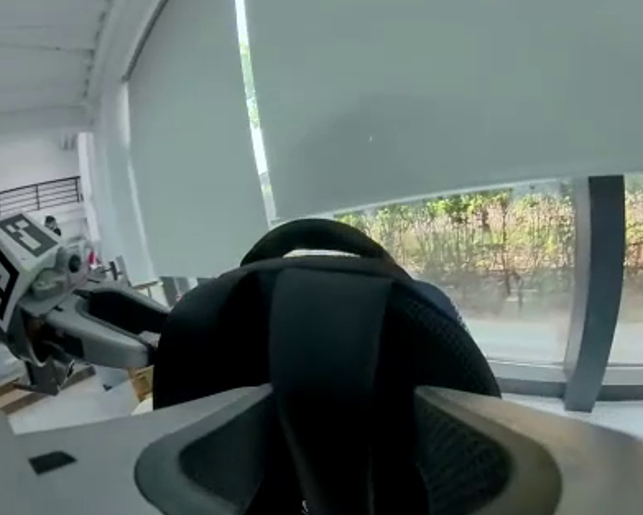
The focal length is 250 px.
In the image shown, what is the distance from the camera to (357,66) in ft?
1.700

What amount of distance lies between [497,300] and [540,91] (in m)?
0.501

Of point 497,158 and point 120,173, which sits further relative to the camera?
point 120,173

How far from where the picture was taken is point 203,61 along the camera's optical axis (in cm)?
90.3

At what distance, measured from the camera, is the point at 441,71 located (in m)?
0.413

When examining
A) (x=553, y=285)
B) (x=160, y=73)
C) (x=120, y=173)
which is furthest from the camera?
(x=120, y=173)

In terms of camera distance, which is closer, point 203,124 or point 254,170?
point 254,170

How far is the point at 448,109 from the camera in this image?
430 mm

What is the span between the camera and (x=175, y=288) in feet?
7.218

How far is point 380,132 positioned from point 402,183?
0.427ft

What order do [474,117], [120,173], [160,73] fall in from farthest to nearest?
[120,173], [160,73], [474,117]

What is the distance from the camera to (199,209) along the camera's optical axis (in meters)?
1.162

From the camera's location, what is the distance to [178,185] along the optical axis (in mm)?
1275

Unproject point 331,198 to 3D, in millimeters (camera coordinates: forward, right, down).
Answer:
(660, 26, -159)

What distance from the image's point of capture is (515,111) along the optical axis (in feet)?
1.160

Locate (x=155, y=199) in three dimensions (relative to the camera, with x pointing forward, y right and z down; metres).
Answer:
(1.598, -1.186, -0.410)

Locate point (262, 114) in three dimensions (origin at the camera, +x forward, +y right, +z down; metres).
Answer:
(0.747, -0.197, -0.466)

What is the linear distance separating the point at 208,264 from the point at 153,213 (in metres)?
0.878

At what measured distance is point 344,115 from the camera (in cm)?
57.5

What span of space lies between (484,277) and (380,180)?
1.207 feet

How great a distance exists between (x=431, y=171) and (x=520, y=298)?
1.322 feet

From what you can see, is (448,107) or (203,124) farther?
(203,124)

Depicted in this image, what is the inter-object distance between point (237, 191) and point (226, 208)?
0.116 m
